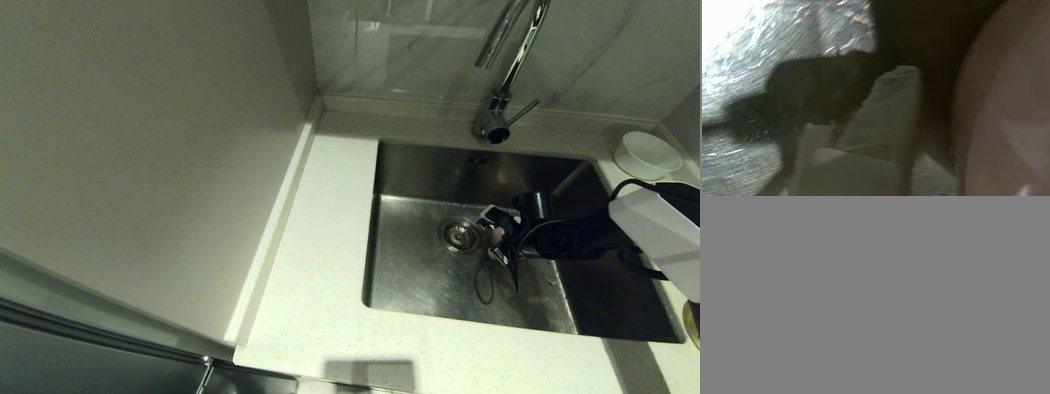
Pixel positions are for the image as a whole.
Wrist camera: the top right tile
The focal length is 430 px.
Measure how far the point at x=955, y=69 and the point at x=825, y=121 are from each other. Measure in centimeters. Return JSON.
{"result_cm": 4.6}
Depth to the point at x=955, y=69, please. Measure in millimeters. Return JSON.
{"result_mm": 146}
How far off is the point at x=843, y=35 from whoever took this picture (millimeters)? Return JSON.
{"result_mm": 139}
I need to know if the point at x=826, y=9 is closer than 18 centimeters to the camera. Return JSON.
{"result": true}
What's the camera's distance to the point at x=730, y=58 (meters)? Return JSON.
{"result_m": 0.138}
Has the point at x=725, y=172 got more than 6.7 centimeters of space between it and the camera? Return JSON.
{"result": true}
